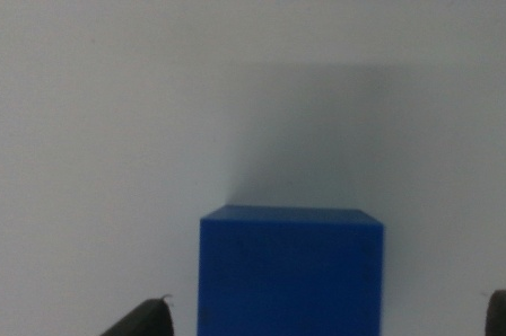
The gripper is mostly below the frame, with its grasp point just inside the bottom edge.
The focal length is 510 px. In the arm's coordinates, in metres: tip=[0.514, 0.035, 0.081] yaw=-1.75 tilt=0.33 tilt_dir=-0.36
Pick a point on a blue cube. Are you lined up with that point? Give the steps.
Blue cube: pixel (290, 304)
Spot straight below the gripper: (324, 298)
Gap right in the picture ≈ -0.010 m
Gap up in the picture ≈ -0.001 m
Picture right, in the arm's axes = (cos(yaw), sin(yaw)) = (cos(-1.75), sin(-1.75)) = (-0.178, -0.984)
Picture up, in the arm's axes = (-sin(yaw), cos(yaw)) = (0.984, -0.178)
Move = gap right · picture right + gap up · picture up = -0.010 · (-0.178, -0.984) + (-0.001) · (0.984, -0.178) = (0.001, 0.010) m
Goal = tip + move = (0.514, 0.035) + (0.001, 0.010) = (0.515, 0.045) m
Length of the move = √(0.001² + 0.010²) = 0.010 m
Lined up (within 0.02 m)? 0.010 < 0.02, so yes
